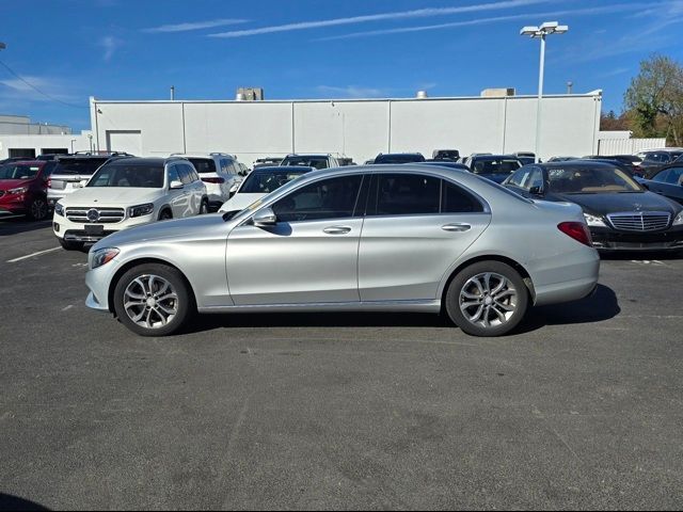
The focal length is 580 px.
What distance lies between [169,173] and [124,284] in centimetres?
619

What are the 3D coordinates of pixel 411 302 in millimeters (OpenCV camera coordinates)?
(652, 433, 5387)

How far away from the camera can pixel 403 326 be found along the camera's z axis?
580cm

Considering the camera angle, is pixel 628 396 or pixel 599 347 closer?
pixel 628 396

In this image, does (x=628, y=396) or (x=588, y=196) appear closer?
(x=628, y=396)

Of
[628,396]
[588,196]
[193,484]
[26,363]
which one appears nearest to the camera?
[193,484]

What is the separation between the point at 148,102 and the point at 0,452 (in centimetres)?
4556

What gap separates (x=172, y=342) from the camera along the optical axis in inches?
212

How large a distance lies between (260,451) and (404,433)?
893mm

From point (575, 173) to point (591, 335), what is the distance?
18.8ft

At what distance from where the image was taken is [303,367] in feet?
15.5

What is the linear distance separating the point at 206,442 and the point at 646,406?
2.94m

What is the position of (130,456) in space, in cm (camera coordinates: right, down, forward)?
(-123, 117, 336)

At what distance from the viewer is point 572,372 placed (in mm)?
4562

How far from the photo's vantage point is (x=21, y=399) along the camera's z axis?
417 cm

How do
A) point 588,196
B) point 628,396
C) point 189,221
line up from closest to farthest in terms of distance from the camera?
point 628,396
point 189,221
point 588,196

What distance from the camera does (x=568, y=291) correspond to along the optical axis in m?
5.47

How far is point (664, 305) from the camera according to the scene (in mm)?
6531

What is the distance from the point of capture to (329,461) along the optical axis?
129 inches

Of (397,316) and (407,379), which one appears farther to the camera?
(397,316)

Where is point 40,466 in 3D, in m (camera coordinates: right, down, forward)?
(-1.70, 1.19, 3.25)

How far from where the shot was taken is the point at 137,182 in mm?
10898

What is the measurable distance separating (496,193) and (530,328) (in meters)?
1.40
